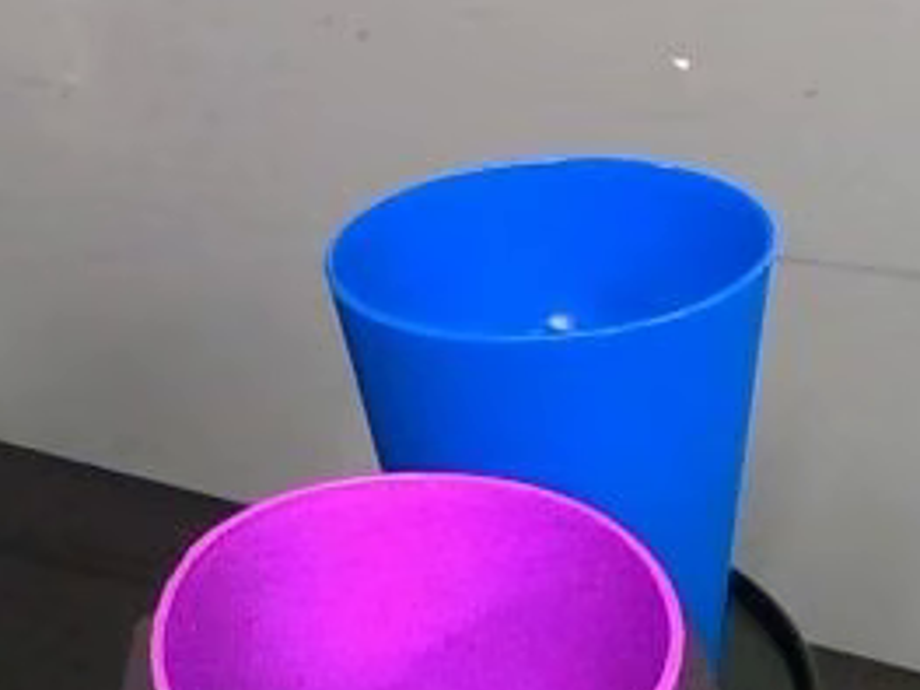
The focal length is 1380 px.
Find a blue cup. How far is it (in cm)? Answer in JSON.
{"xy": [589, 369], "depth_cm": 17.9}
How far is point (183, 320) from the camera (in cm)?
84.1
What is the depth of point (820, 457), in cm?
64.5
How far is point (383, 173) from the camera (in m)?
0.704
